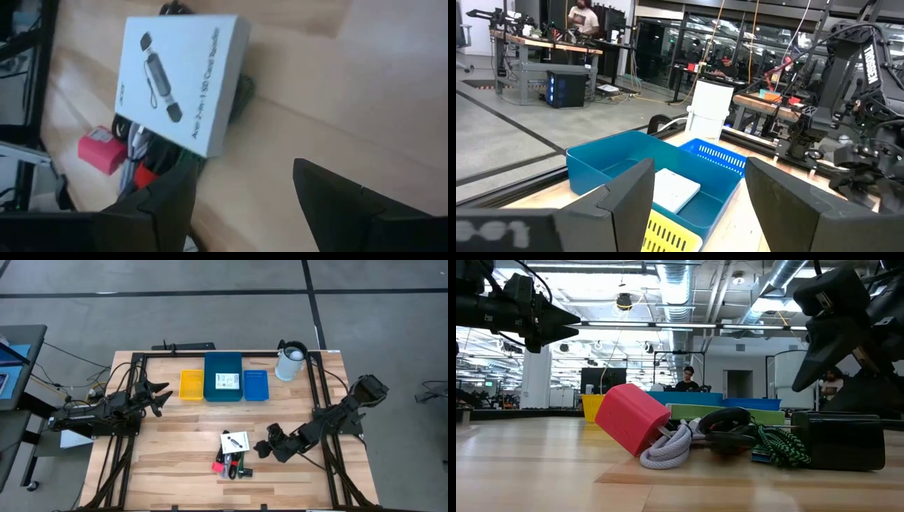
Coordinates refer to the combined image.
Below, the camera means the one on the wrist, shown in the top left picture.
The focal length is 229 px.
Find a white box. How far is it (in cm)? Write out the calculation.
Location: (183, 77)
Endpoints: (162, 136), (190, 15)
Size in pixels = √((190 − 162)² + (136 − 15)²) = 124 px
Real size ≈ 8.3 cm
Distance = focal length × real size ÷ size in pixels = 229 × 8.3 ÷ 124 = 15.3 cm
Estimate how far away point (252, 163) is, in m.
0.156
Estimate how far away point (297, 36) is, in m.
0.138
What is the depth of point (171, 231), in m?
0.071
